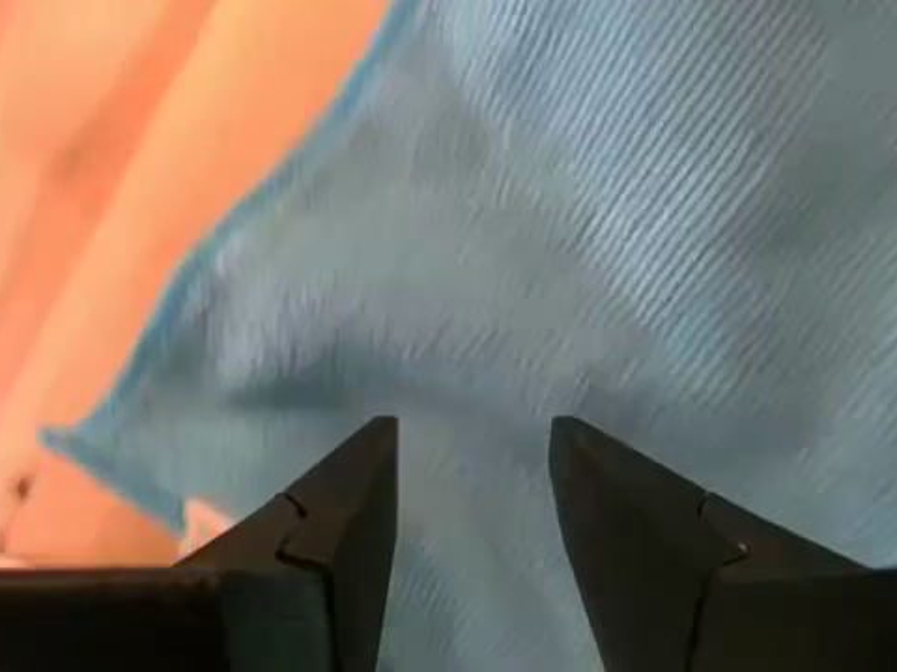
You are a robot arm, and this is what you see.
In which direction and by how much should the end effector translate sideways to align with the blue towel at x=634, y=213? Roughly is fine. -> right: 3cm
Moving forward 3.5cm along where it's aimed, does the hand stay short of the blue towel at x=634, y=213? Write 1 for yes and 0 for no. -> 0
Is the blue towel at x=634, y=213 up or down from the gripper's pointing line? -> up
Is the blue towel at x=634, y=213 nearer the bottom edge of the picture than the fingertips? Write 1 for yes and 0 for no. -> 0
